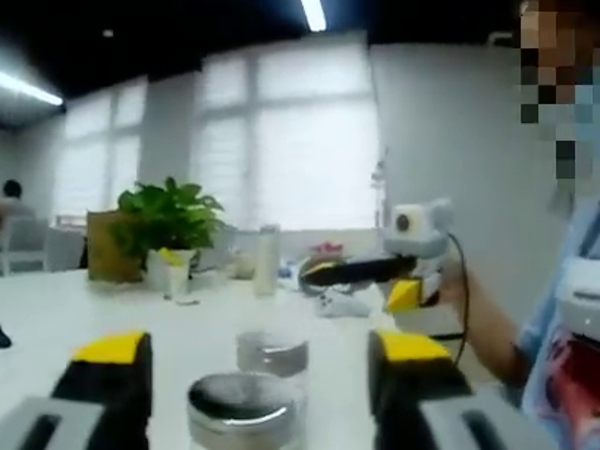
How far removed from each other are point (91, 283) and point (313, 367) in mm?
861

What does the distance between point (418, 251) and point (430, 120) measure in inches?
93.41

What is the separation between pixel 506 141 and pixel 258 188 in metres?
2.279

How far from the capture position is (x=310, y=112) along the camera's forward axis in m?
2.548

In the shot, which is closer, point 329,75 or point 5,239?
point 5,239

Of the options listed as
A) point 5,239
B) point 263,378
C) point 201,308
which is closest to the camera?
point 263,378

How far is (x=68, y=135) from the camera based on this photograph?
10.384 ft

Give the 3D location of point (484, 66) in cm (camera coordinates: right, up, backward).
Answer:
(179.9, 141.1, -221.2)

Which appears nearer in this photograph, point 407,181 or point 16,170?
point 407,181

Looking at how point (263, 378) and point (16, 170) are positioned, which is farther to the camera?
point (16, 170)

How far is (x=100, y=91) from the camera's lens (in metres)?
3.056

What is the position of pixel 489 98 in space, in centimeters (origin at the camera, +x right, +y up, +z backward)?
(175.1, 107.1, -220.9)

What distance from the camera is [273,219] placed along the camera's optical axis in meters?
2.602

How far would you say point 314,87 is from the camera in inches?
100.16

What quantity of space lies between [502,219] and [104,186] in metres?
4.058

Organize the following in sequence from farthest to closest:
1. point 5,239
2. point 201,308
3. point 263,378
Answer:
point 5,239 > point 201,308 > point 263,378

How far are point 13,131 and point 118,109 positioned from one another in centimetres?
260.3

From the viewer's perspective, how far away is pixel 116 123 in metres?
2.975

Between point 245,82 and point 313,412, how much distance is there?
288.3 centimetres

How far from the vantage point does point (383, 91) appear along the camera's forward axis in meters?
2.421

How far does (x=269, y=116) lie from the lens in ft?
8.586

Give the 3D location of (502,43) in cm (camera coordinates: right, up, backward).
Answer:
(210.7, 171.3, -215.4)

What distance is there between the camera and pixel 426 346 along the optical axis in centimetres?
9.7
